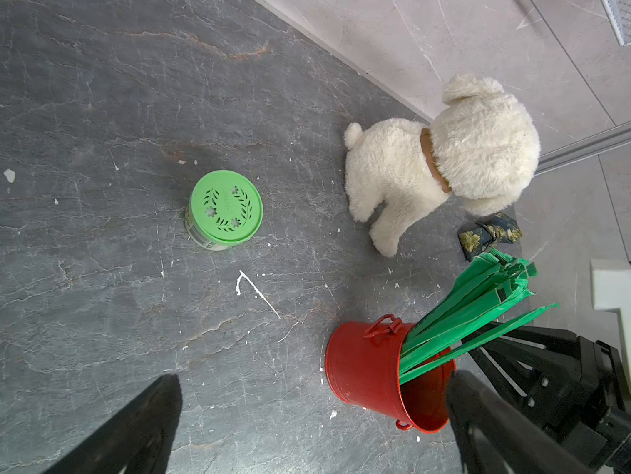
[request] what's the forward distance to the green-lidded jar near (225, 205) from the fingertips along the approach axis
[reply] 18.2 cm from the fingertips.
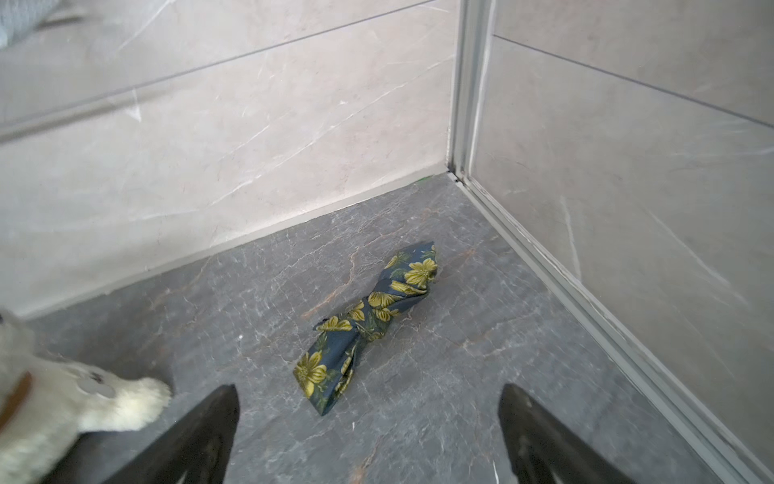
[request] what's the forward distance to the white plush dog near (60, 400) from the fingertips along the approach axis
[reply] 8.5 cm from the fingertips.
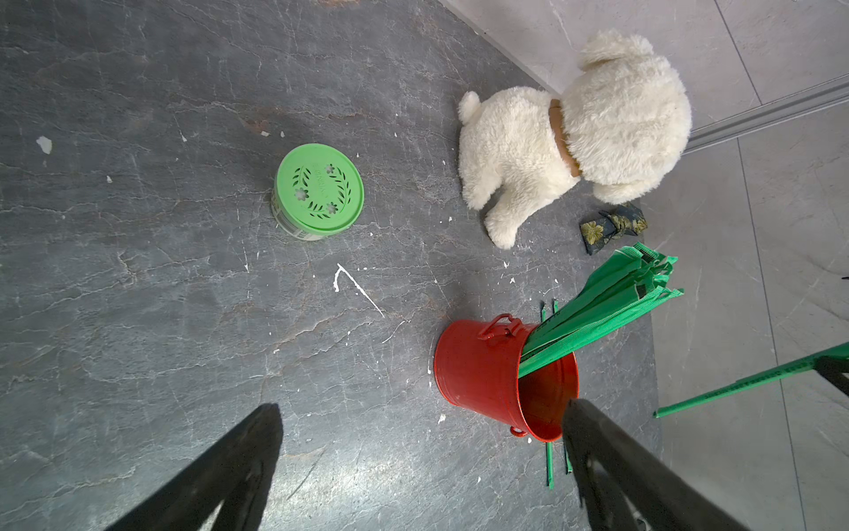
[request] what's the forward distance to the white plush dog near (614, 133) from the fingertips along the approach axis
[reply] 23.6 cm from the fingertips.
